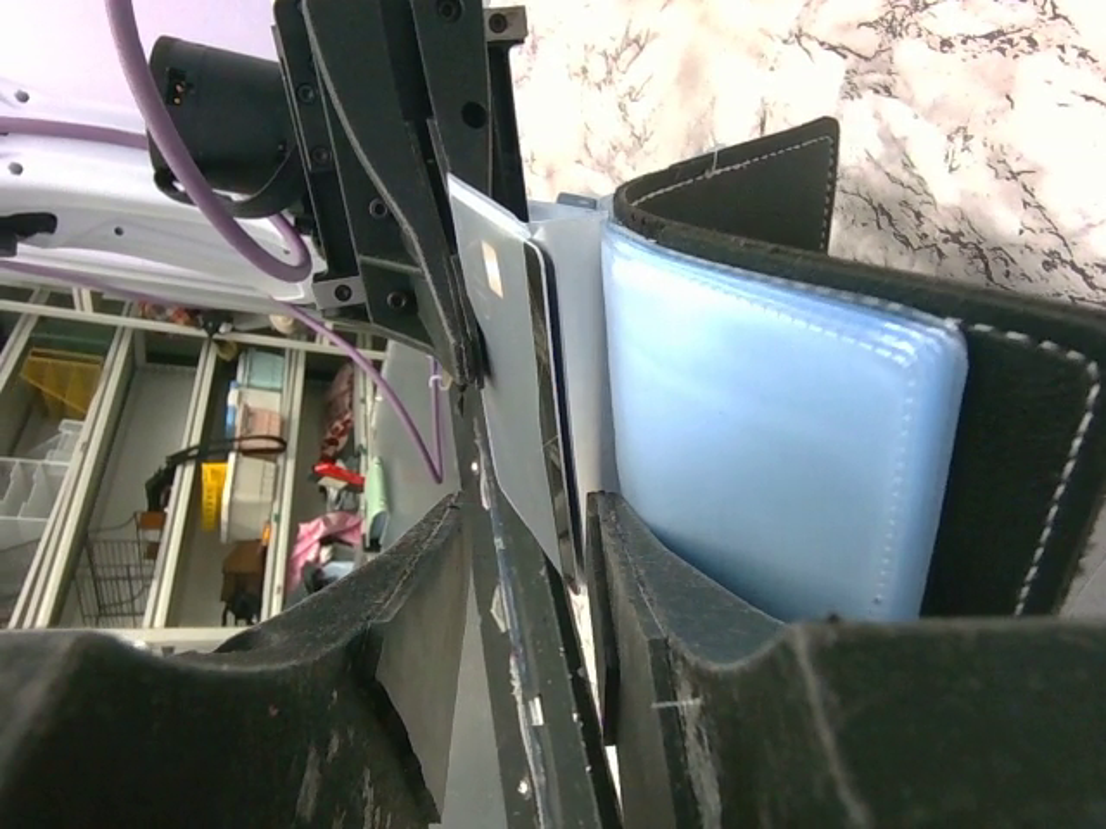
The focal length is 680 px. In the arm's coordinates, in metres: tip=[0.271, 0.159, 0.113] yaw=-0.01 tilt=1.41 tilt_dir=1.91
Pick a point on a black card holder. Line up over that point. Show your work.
Black card holder: pixel (750, 206)
Going straight down, the gripper lands at: (557, 510)
Offset right in the picture ~ 0.044 m
Offset up in the picture ~ 0.058 m
Picture right, in the arm's axes = (cos(yaw), sin(yaw)) = (cos(-0.01), sin(-0.01)) = (1.000, -0.010)
Picture up, in the arm's axes = (-sin(yaw), cos(yaw)) = (0.010, 1.000)
Move = offset right * picture right + offset up * picture up = 0.044 * (1.000, -0.010) + 0.058 * (0.010, 1.000) = (0.045, 0.058) m
New position = tip + move = (0.271, 0.159) + (0.045, 0.058) = (0.316, 0.217) m
Distance to move = sqrt(0.045**2 + 0.058**2) = 0.073 m
Already lined up (within 0.02 m)? 0.073 >= 0.02, so no
